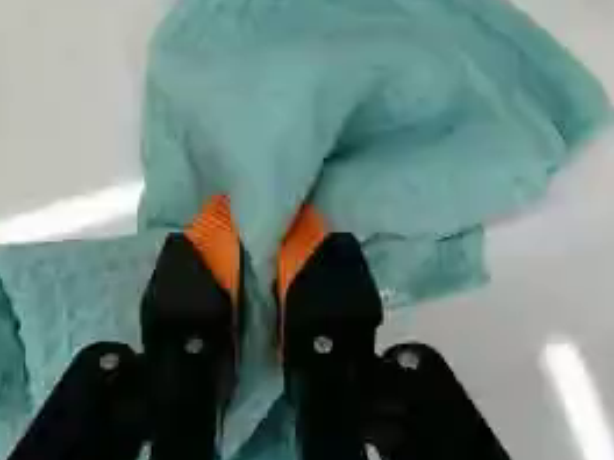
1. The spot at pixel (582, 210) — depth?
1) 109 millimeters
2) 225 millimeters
2
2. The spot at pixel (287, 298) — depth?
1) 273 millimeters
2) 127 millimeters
2
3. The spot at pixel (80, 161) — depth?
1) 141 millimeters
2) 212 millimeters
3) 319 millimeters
2
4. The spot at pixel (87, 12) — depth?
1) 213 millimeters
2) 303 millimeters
1
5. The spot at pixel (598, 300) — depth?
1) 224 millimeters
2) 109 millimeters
1
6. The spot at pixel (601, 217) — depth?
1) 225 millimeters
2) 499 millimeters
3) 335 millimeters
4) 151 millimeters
1
